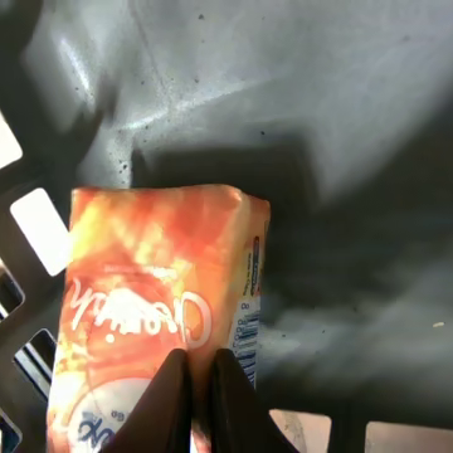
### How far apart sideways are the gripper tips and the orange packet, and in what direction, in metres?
0.008 m to the left

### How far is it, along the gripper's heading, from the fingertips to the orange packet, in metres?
0.006 m

